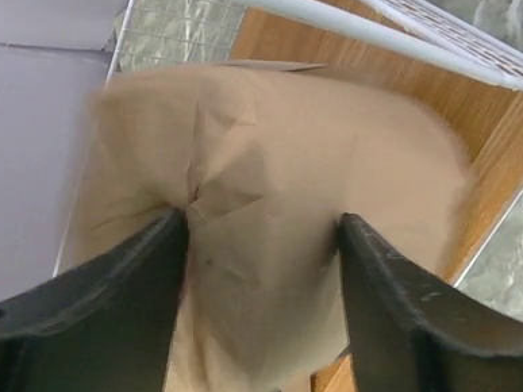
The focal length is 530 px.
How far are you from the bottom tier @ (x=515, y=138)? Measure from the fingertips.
115 millimeters
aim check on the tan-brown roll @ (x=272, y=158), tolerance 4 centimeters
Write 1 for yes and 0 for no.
1
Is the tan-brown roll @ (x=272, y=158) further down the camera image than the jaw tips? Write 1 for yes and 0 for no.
0
